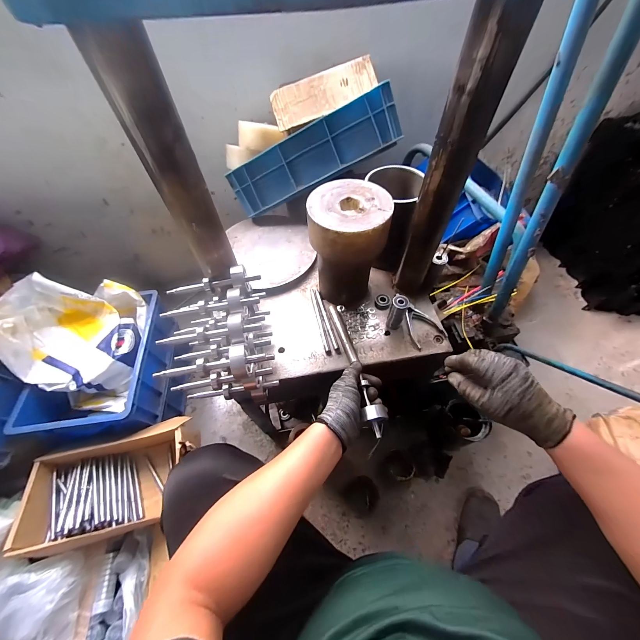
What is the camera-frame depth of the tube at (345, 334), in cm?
56.3
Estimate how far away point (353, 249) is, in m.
0.48
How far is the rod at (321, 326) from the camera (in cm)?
59.3
